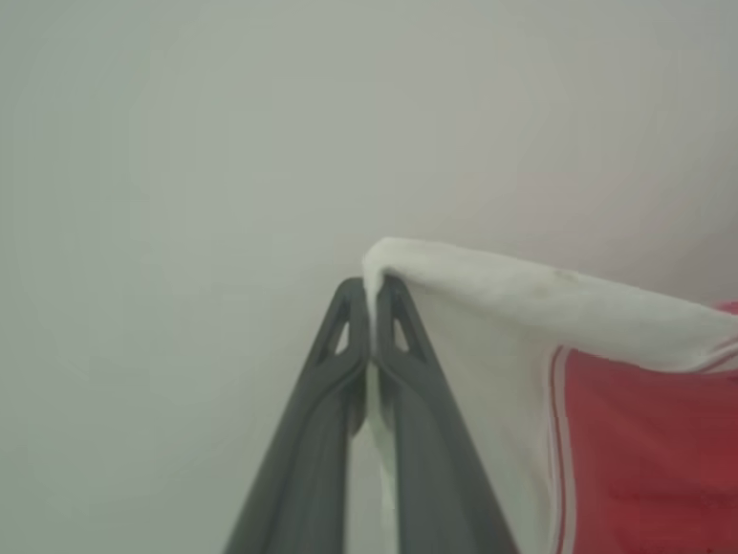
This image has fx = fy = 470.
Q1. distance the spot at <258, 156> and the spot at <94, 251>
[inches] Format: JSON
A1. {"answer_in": 5}

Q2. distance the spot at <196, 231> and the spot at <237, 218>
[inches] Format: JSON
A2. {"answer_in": 1}

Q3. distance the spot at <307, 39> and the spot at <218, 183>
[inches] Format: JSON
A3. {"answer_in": 4}

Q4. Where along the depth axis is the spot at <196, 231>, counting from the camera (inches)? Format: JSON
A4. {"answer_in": 12}

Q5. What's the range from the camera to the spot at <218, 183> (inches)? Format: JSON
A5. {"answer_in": 12}

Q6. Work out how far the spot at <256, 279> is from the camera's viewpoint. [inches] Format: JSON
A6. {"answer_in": 13}

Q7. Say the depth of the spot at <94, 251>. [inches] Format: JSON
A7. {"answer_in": 11}

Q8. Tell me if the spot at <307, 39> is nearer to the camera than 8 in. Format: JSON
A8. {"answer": false}

